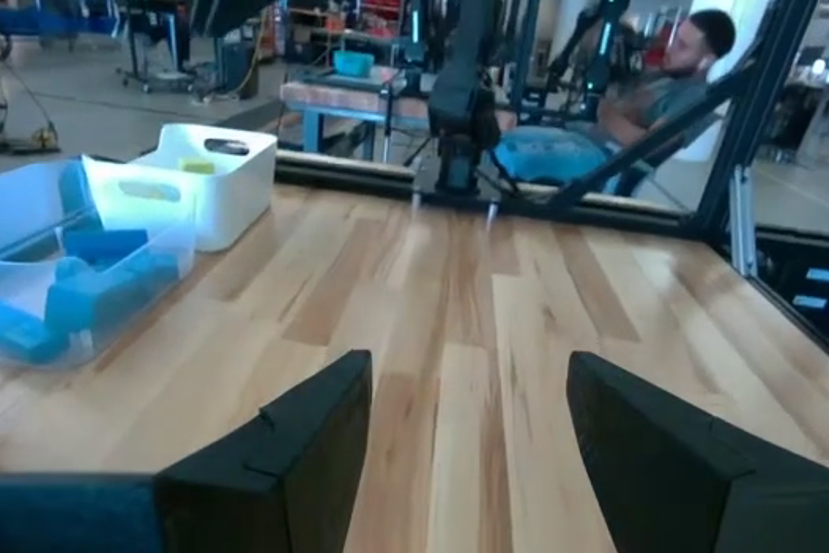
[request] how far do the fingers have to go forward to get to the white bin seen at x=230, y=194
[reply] Around 39.7 cm forward.
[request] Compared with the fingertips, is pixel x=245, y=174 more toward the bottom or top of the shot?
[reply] Pixel x=245, y=174 is nearer the top of the shot than the fingertips.
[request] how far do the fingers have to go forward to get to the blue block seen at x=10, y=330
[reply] Around 18.6 cm forward.
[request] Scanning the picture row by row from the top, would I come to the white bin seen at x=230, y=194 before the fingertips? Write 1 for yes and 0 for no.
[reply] 1.
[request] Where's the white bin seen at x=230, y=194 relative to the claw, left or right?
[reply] Left!
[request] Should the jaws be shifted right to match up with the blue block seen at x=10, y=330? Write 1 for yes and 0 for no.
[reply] 0
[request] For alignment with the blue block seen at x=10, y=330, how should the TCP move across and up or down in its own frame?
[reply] It's 27.1 cm left and 7.4 cm down.
